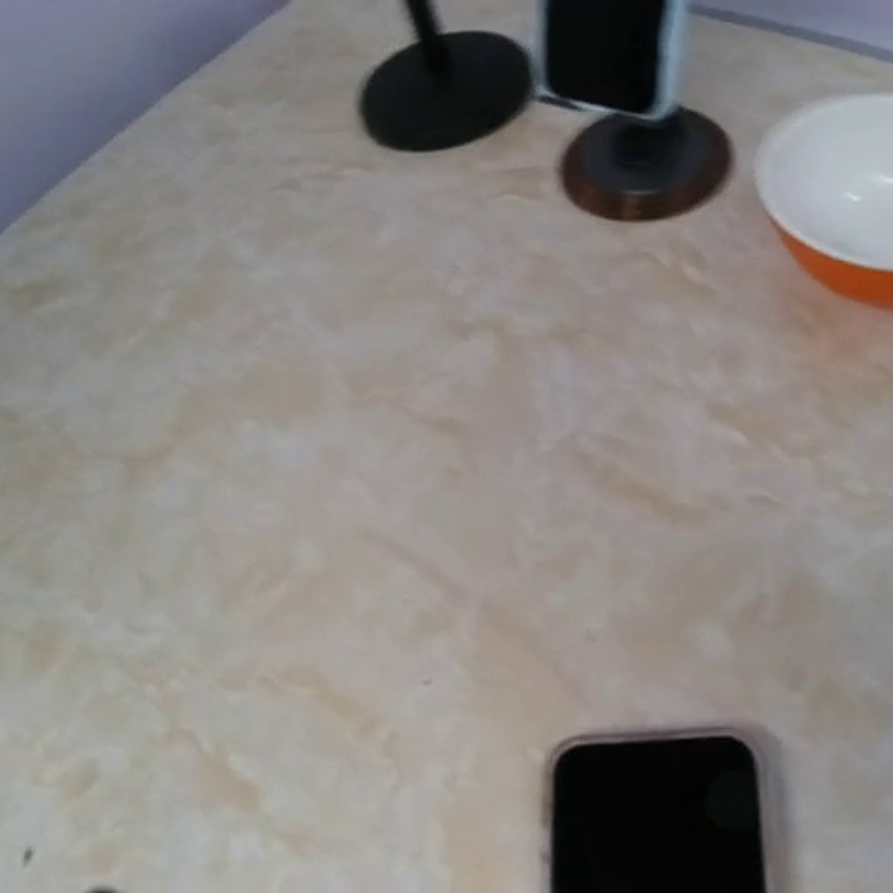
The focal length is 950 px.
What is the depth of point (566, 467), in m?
0.398
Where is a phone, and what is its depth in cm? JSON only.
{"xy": [657, 813], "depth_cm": 30.0}
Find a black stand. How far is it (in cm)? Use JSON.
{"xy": [445, 92], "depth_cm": 55.3}
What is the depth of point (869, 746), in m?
0.308
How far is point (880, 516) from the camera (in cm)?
35.8
